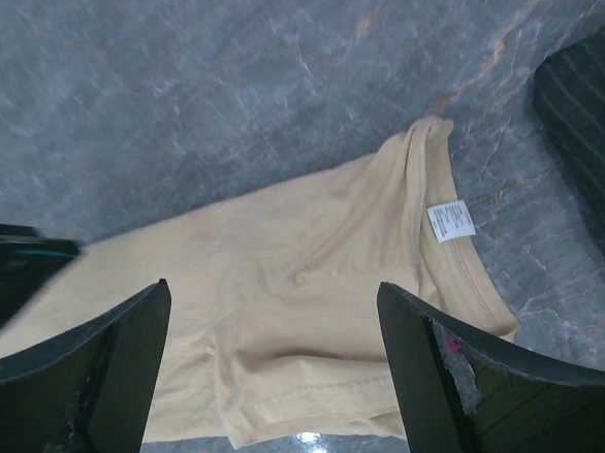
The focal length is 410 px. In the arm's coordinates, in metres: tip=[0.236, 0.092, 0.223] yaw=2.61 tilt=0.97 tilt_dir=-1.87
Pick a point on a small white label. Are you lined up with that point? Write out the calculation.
Small white label: pixel (450, 221)
Where the gripper would land if it went straight down: (351, 276)
Offset right in the image ≈ 0.079 m
Offset up in the image ≈ 0.044 m
Image right, in the arm's axes = (cos(yaw), sin(yaw)) = (cos(2.61), sin(2.61)) = (-0.862, 0.507)
Image up, in the arm's axes = (-sin(yaw), cos(yaw)) = (-0.507, -0.862)
Move = offset right × image right + offset up × image up = 0.079 × (-0.862, 0.507) + 0.044 × (-0.507, -0.862) = (-0.090, 0.002) m
New position = tip + move = (0.236, 0.092) + (-0.090, 0.002) = (0.146, 0.094) m
Length of the move = √((-0.090)² + 0.002²) = 0.090 m
Lined up (within 0.02 m)? 0.090 ≥ 0.02, so no
